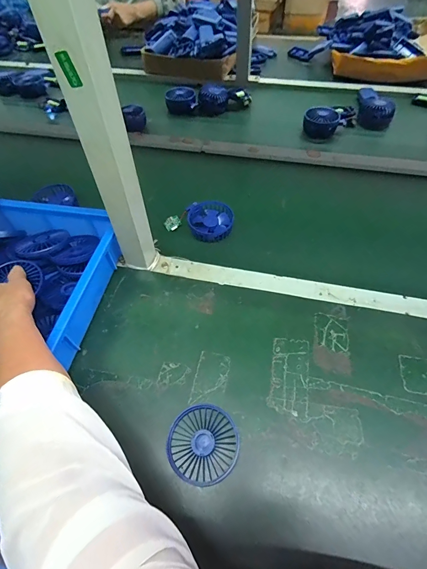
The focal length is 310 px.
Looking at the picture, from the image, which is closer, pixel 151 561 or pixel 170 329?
pixel 151 561

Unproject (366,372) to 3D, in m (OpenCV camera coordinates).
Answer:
(0.211, 0.121, 0.428)

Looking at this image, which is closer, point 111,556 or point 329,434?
point 111,556

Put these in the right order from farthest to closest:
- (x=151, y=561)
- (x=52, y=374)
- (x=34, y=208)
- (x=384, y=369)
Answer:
(x=34, y=208) → (x=384, y=369) → (x=52, y=374) → (x=151, y=561)

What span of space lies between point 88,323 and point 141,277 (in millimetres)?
113

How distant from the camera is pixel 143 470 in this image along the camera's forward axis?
36.4cm

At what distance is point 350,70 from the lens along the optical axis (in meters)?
0.96

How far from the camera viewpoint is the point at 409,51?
2.962ft

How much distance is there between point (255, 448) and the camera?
1.255ft

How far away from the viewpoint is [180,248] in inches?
24.44

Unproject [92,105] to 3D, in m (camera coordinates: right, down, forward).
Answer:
(-0.125, -0.185, 0.321)

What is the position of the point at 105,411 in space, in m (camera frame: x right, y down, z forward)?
(-0.140, 0.165, 0.403)

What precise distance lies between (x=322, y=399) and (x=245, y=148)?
23.41 inches

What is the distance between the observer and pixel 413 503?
0.35 metres

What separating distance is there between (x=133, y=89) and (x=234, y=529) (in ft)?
3.71

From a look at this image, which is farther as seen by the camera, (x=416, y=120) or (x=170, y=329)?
(x=416, y=120)

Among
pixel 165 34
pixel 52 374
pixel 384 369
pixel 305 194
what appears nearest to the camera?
pixel 52 374

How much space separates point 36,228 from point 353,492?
619 millimetres

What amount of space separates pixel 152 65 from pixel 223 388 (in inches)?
42.49

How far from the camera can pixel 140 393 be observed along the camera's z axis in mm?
421

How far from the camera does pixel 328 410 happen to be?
405mm

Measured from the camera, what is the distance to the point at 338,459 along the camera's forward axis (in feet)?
1.23

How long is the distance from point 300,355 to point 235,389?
105 millimetres
